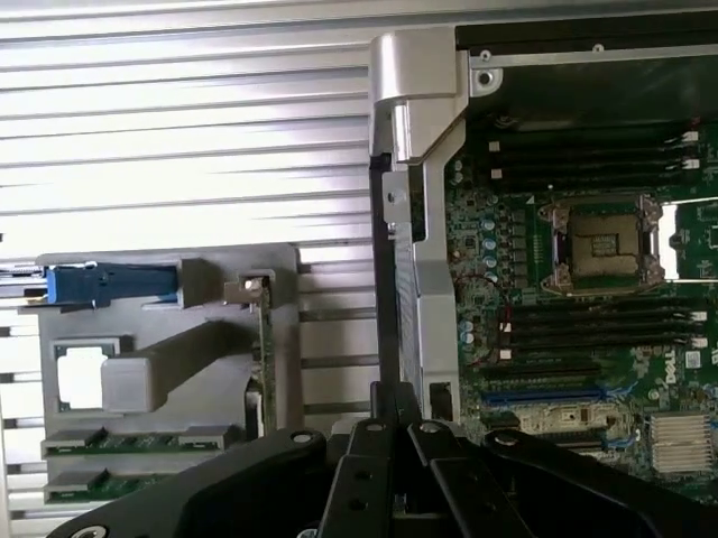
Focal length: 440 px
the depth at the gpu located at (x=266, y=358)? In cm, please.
~29.4 cm.

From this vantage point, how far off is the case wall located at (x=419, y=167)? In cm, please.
~21.1 cm.

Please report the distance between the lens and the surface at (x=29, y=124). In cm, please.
~37.1 cm.

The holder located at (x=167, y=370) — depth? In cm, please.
~24.6 cm.

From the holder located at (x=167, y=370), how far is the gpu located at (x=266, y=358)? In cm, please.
~6.6 cm.

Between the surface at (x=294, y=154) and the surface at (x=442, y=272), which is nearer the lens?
The surface at (x=442, y=272).

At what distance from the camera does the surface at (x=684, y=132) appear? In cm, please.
~32.7 cm.

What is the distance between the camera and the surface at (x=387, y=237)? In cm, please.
~34.7 cm.

